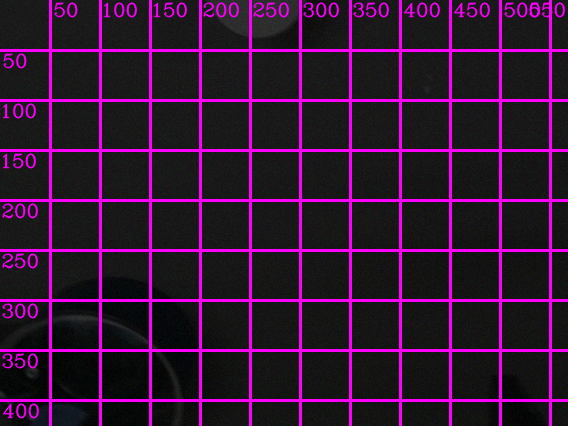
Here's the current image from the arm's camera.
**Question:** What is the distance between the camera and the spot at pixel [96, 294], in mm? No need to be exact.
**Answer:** I'd say 568 mm.

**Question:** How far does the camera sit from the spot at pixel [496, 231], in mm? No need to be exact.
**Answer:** I'd estimate 557 mm.

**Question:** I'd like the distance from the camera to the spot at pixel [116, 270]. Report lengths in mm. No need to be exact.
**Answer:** I'd say 599 mm.

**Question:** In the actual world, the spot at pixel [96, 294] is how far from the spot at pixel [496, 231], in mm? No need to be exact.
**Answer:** Around 388 mm.

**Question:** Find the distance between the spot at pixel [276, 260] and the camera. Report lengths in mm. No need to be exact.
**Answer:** 584 mm from the camera.

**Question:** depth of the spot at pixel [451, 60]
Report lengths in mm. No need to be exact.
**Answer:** 509 mm.

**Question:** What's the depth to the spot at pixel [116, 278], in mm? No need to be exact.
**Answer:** I'd estimate 601 mm.

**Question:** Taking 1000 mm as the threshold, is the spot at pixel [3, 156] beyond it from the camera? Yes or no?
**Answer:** No.

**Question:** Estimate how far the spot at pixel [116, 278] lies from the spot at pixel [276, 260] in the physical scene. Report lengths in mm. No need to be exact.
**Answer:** My estimate is 159 mm.

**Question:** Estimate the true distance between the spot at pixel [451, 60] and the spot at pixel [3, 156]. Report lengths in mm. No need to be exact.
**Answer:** Estimated: 422 mm.

